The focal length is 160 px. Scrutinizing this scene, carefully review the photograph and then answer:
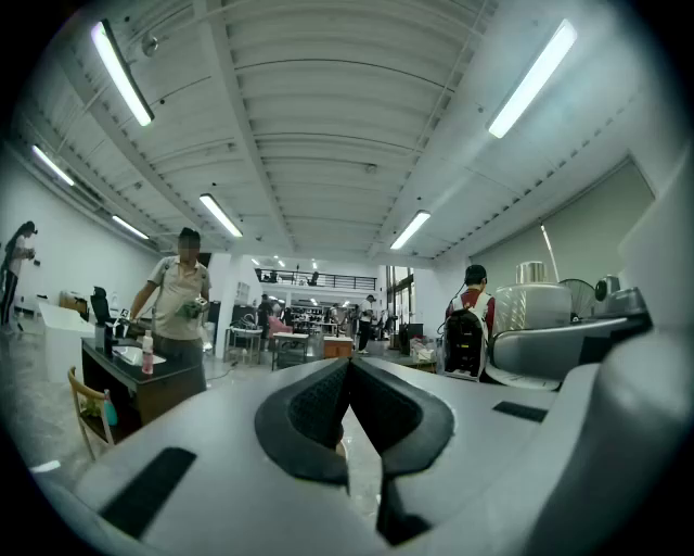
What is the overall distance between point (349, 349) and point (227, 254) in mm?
4193

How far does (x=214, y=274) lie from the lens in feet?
12.55

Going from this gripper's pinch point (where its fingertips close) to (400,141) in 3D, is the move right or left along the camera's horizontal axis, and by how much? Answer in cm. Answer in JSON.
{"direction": "right", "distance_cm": 51.6}

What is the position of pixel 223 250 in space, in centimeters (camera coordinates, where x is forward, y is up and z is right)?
(379.5, 74.3, -346.0)

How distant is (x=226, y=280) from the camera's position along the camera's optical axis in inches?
141.93

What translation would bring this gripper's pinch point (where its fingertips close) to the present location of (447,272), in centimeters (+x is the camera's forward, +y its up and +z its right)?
(379.7, 19.7, 249.7)

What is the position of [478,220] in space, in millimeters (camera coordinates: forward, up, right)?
(2497, 1047, 2363)

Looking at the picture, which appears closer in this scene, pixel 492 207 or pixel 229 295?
pixel 492 207

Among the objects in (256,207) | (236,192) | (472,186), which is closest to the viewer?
(472,186)

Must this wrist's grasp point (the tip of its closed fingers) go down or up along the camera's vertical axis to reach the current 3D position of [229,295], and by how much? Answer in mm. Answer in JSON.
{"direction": "down", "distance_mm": 409}

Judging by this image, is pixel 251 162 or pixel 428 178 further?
pixel 428 178

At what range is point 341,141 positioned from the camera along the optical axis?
145.2 centimetres

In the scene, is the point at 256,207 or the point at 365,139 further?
the point at 256,207

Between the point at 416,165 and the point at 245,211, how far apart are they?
2.88 m

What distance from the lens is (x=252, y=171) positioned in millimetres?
1567

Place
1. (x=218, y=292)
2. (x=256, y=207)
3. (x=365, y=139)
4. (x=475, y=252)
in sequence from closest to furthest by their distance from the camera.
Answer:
(x=365, y=139)
(x=256, y=207)
(x=475, y=252)
(x=218, y=292)

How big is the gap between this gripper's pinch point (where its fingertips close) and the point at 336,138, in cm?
200.6

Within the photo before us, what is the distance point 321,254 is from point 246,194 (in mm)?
2333

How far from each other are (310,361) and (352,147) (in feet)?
13.04

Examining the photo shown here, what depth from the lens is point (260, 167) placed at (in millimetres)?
1659

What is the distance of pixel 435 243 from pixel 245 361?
508.9 cm

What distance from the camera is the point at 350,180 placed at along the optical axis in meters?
2.01

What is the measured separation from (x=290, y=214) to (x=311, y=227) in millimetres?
555

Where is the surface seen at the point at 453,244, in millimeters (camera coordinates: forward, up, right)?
(3500, 779, 2451)

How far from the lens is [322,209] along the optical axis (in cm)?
262.9

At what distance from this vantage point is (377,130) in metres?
1.31

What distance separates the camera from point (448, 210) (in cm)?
237.6
